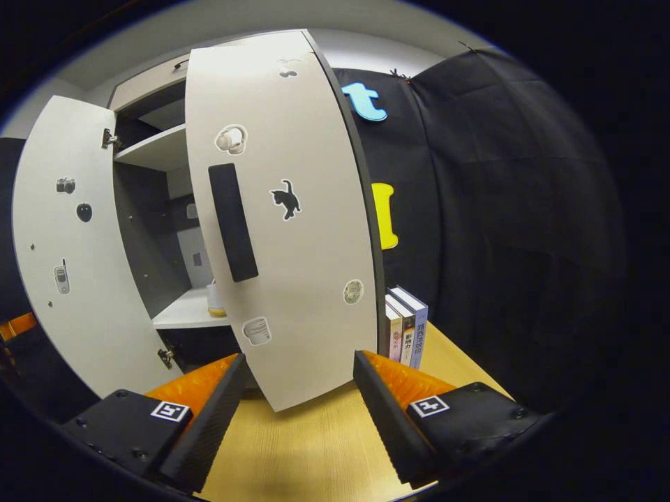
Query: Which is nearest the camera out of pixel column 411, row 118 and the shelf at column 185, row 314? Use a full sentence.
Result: Of pixel column 411, row 118 and the shelf at column 185, row 314, the lower depth value goes to the shelf at column 185, row 314.
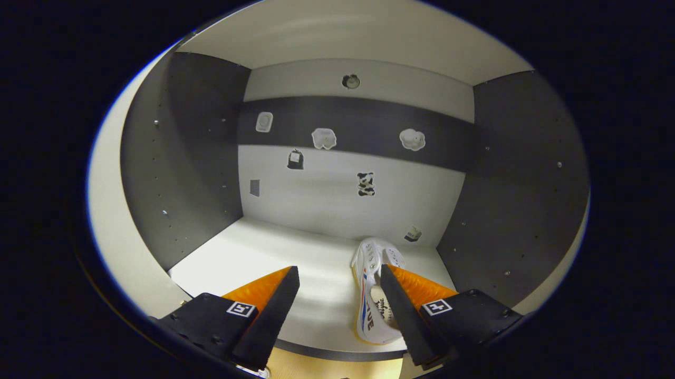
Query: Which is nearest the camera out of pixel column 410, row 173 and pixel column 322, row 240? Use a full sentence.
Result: Of pixel column 410, row 173 and pixel column 322, row 240, the lower depth value goes to pixel column 410, row 173.
